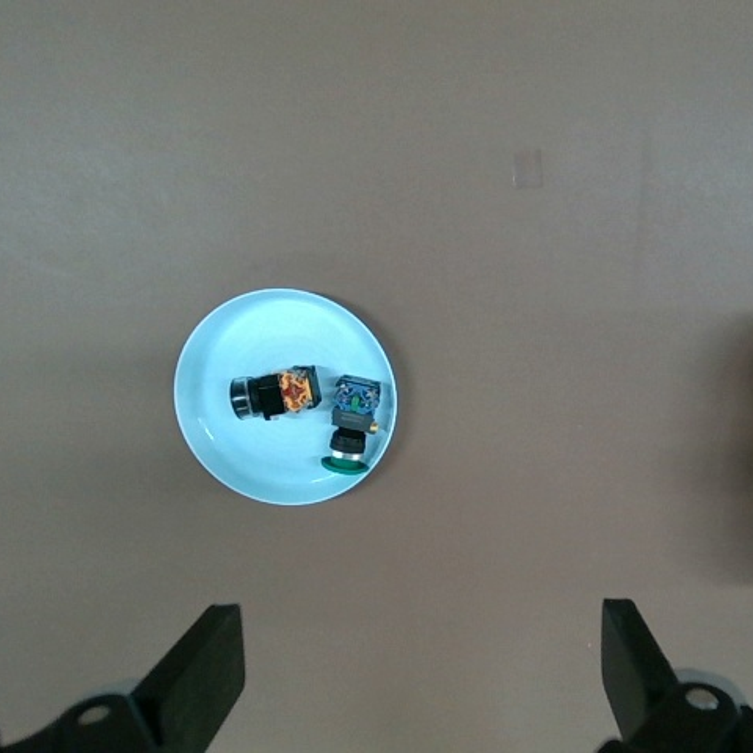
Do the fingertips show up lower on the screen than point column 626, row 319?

Yes.

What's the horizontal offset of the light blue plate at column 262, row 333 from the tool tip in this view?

Left: 6.3 in.

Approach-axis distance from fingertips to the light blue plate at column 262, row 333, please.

About 14.0 in.

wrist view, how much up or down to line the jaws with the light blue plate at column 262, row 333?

Up: 2.9 in.

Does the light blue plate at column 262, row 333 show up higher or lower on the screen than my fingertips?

Higher.

